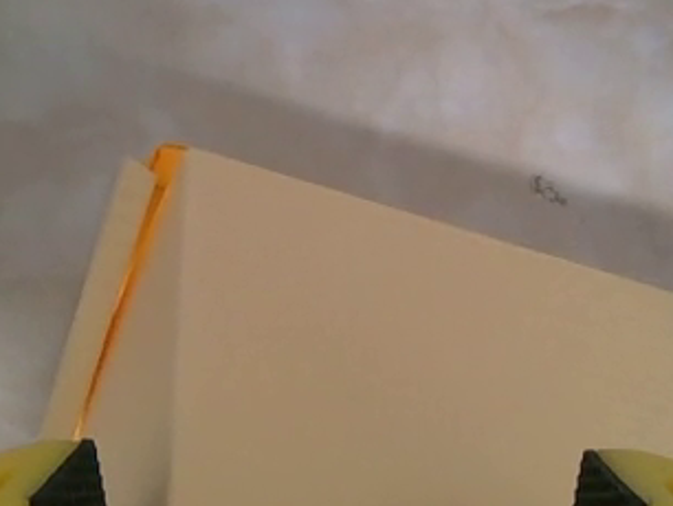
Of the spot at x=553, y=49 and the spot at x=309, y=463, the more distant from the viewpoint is the spot at x=553, y=49.
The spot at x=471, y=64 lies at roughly 20.7 centimetres from the camera.
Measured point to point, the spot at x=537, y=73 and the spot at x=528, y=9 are 1.6 centimetres apart.
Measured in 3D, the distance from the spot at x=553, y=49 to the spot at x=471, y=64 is 2.4 centimetres.
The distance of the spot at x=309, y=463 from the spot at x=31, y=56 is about 10.8 centimetres.
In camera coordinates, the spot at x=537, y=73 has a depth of 21.3 centimetres.
